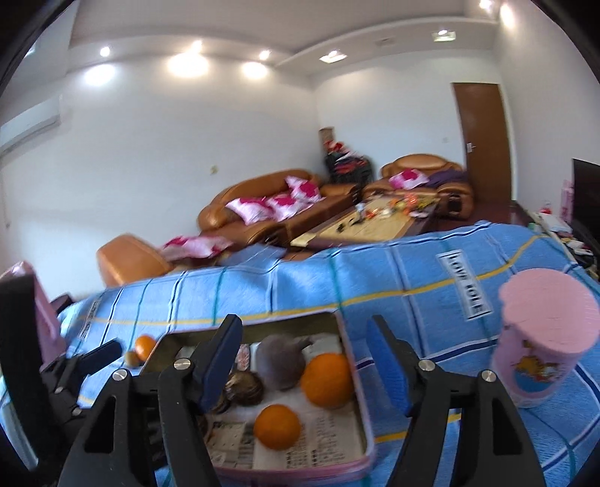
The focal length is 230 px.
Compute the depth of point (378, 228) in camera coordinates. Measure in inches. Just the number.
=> 55.8
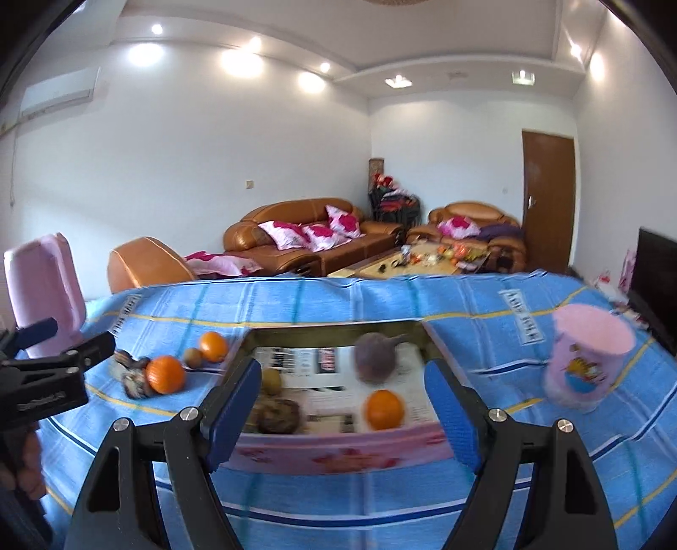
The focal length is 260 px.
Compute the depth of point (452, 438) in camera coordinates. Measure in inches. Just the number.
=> 3.1
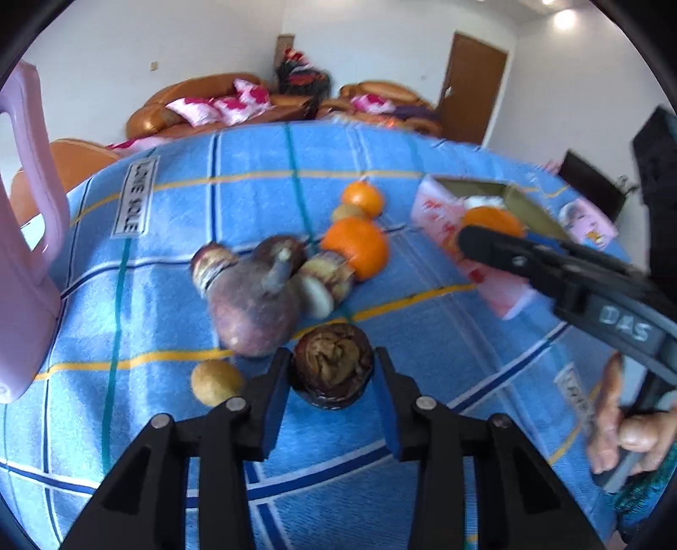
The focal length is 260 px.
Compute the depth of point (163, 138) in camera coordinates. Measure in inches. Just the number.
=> 37.6
